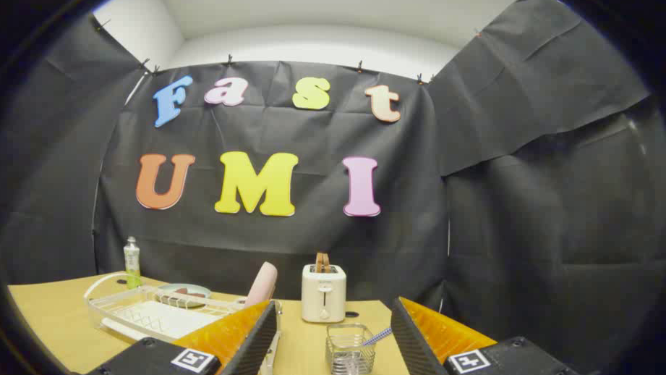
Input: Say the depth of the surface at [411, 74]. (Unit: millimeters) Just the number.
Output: 1249
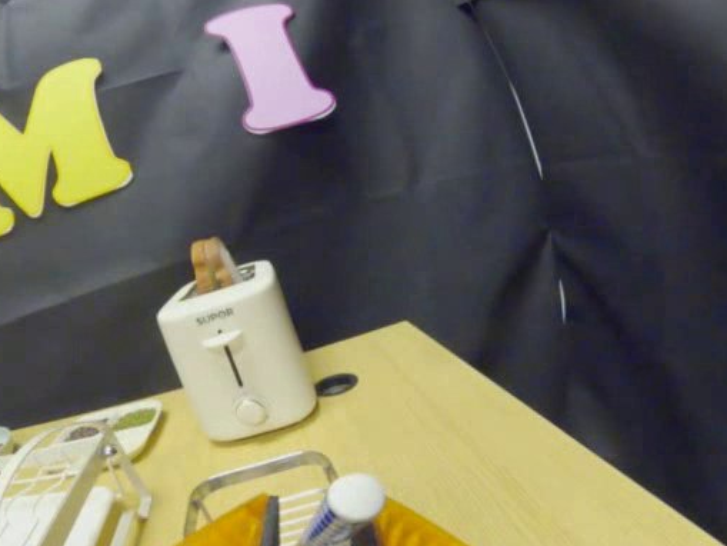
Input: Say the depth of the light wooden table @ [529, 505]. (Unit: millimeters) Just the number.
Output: 239
